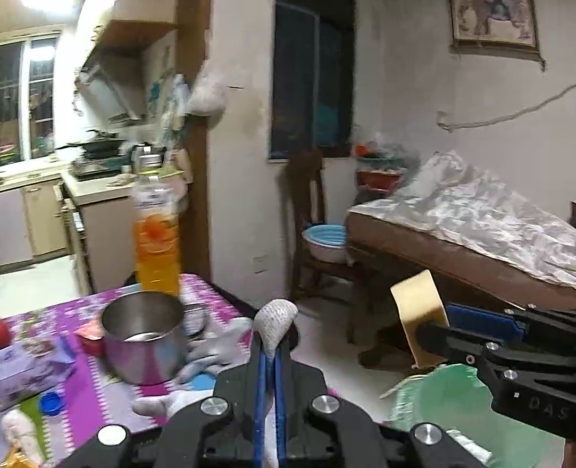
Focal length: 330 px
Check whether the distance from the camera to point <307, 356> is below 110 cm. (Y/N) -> N
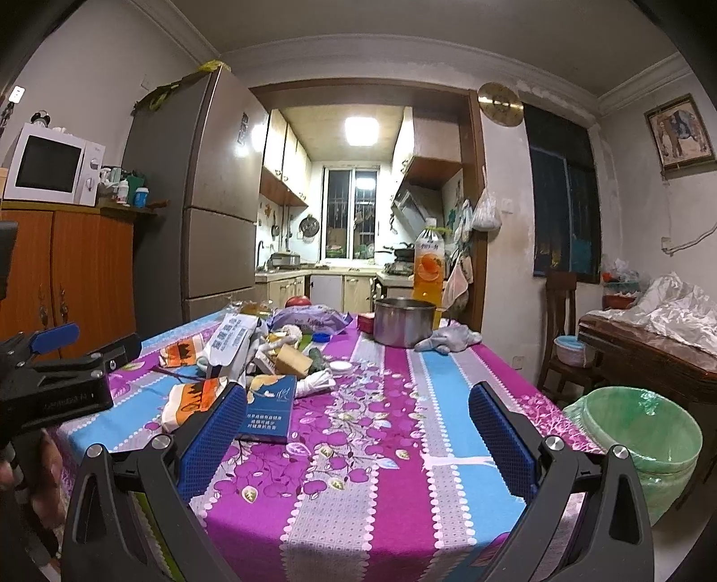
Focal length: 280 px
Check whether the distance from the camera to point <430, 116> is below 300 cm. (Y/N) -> Y
